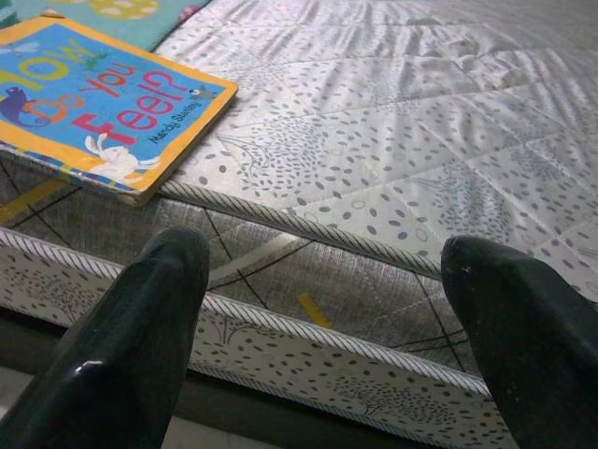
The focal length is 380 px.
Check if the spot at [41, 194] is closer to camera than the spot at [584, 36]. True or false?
True.
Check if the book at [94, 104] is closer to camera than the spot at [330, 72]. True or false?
True.
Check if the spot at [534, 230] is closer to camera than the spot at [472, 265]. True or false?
False.
